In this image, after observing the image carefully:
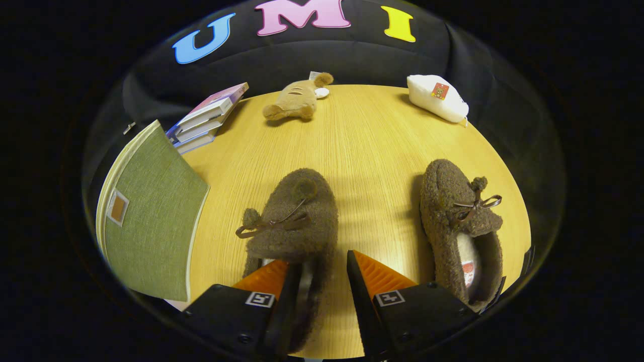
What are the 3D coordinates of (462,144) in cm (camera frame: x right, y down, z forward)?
(30.3, -11.1, 26.4)

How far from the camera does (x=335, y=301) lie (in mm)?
134

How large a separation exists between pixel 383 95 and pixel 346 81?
22.0cm

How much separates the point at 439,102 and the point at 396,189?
311 millimetres

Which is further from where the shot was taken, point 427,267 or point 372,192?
point 372,192

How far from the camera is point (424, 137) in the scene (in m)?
0.283

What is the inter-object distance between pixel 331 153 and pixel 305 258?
203 mm

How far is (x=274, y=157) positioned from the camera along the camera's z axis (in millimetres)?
280

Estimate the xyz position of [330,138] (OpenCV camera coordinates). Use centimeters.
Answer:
(0.8, -10.7, 29.8)

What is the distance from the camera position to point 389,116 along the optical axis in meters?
0.337

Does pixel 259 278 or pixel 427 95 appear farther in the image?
pixel 427 95

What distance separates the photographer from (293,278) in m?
0.096

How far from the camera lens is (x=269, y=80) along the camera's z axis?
19.75 inches

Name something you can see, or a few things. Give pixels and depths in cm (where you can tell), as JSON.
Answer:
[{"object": "white pouch", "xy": [438, 98], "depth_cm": 27.1}, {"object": "tan plush toy", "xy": [294, 100], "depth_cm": 31.3}, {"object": "green fabric storage box", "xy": [151, 215]}, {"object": "round wooden table", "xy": [372, 141], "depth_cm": 28.2}]

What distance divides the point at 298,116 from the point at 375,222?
308mm

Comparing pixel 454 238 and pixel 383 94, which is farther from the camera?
pixel 383 94

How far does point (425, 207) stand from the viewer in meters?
0.156

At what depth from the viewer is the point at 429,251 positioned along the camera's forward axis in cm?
15.5
